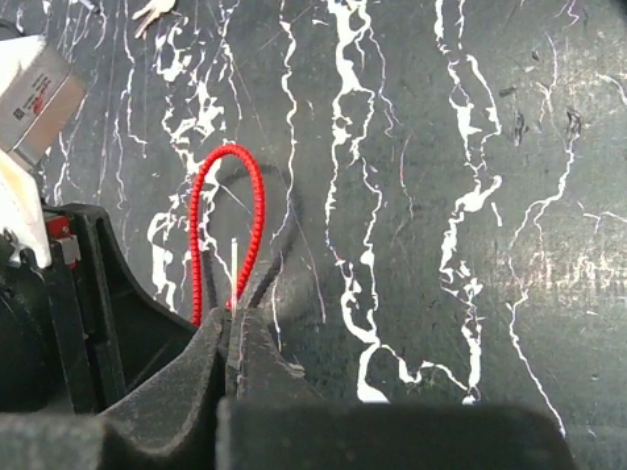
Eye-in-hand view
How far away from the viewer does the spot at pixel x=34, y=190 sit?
17.7cm
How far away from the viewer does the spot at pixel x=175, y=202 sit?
36.1cm
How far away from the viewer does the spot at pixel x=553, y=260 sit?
24.7cm
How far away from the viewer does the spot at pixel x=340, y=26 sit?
32.4cm
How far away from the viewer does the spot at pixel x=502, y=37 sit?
27.7cm
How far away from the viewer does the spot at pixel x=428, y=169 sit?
28.2cm
